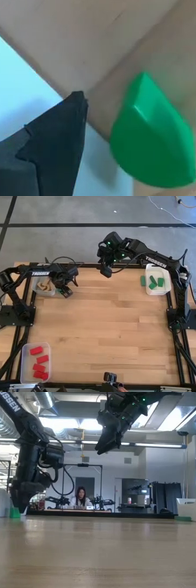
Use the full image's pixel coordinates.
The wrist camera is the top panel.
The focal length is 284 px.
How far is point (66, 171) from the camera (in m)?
0.084
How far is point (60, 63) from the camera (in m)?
0.131
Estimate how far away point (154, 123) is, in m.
0.106
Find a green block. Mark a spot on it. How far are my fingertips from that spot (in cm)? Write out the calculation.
Where the fingertips would meet: at (141, 108), depth ≈ 11.0 cm
Green block: at (156, 135), depth ≈ 10.6 cm
Ahead = object depth − fingertip depth = 10.6 − 11.0 = -0.4 cm
Right of the fingertips ≈ 0.5 cm
Down from the fingertips ≈ 0.9 cm
Distance = √(ahead² + right² + down²) = √((-0.4)² + 0.5² + 0.9²) = 1.1 cm
